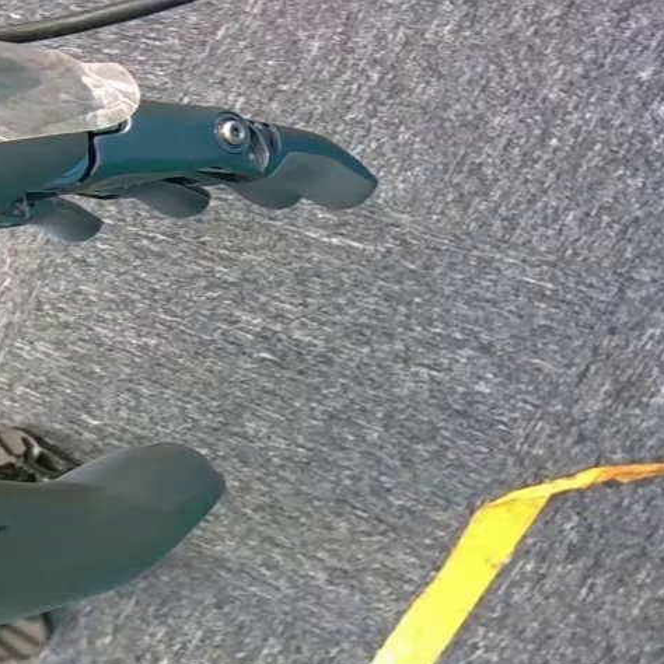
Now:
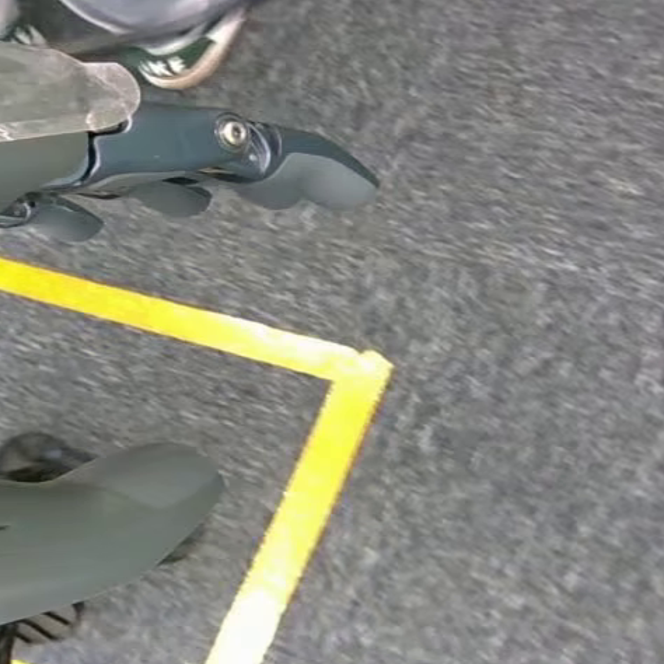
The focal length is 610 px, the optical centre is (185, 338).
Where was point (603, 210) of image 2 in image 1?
[640, 255]
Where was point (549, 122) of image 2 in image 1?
[597, 159]
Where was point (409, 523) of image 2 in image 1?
[406, 549]
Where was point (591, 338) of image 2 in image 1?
[613, 384]
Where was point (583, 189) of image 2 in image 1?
[623, 232]
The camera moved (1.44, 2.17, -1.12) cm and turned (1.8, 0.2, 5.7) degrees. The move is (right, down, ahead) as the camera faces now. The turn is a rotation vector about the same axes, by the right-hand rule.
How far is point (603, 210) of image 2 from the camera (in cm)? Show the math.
Same point in image 1: (640, 255)
Lens distortion: too large to triangulate
Depth: about 58.2 cm
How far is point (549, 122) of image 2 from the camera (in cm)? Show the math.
Same point in image 1: (597, 159)
Lens distortion: small
Without the rotation = (597, 159) rotated by (-1.8, -0.2, -5.7) degrees = (571, 141)
Disparity in x = 571 - 549 = 22 px
Pixels from centre = 571 - 185 = 386 px
Depth = (focal length * move right - pixels from centre * move ahead) / disparity = (610 * 1.44 - 386 * (-1.12)) / 22 = (878.4 - (-432.32)) / 22 = 1310.72 / 22 = 59.6 cm
